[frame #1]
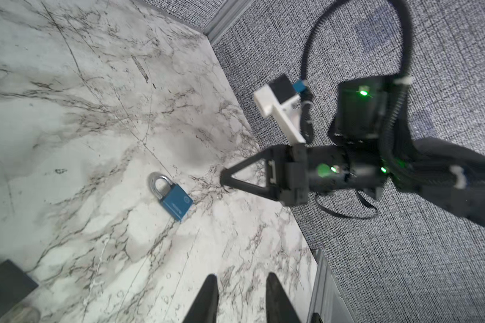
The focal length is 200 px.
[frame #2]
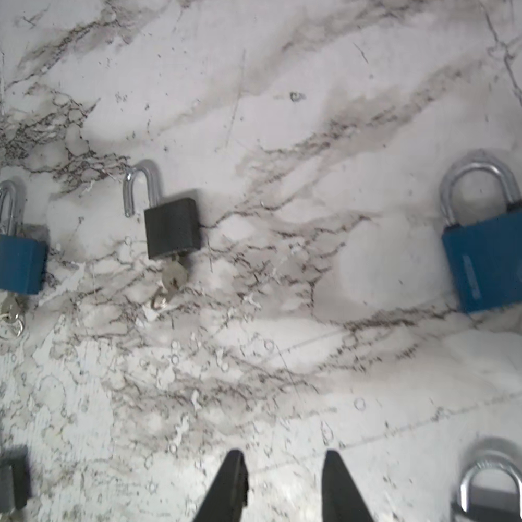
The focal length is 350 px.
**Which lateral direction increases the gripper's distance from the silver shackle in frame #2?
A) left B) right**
A) left

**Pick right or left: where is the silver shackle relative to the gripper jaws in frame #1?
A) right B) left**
B) left

